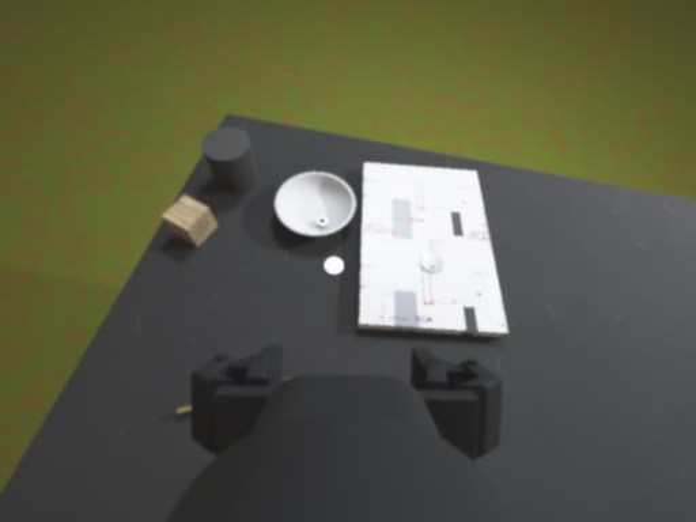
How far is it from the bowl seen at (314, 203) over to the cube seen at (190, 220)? about 152 mm
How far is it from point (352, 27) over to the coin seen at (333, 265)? about 2315 mm
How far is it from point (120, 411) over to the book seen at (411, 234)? about 355 mm
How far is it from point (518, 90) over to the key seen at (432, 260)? about 2023 mm
